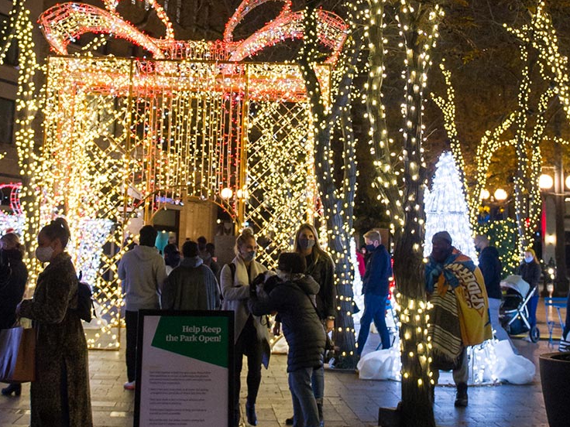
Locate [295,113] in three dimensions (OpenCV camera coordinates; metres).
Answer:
(0.19, -1.78, 17.80)

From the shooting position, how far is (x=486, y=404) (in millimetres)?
11862

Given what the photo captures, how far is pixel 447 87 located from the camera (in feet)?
89.3

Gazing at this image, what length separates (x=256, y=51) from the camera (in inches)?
677

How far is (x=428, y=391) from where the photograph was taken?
950 centimetres

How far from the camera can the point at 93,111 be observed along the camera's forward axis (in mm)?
17258

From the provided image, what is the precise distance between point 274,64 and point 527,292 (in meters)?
7.89

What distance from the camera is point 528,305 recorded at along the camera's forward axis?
2131cm

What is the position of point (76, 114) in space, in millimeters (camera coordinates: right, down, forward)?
(-3469, -1654, 16700)

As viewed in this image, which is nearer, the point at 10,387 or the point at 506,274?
the point at 10,387

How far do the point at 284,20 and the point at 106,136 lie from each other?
3.95 meters

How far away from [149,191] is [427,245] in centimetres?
476

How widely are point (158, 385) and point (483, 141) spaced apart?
22.5 m

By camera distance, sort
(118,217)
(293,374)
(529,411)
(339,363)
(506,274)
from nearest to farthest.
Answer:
1. (293,374)
2. (529,411)
3. (339,363)
4. (118,217)
5. (506,274)

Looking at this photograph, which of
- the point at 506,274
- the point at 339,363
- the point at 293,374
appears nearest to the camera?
the point at 293,374

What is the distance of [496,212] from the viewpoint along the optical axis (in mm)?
61630

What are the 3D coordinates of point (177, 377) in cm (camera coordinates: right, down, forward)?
(-83, 127, 787)

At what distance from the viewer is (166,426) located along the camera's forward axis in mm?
7783

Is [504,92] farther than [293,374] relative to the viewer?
Yes

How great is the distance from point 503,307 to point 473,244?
5916mm

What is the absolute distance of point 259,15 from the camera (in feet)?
107

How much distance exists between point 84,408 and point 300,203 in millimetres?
10343

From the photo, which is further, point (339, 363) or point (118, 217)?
point (118, 217)
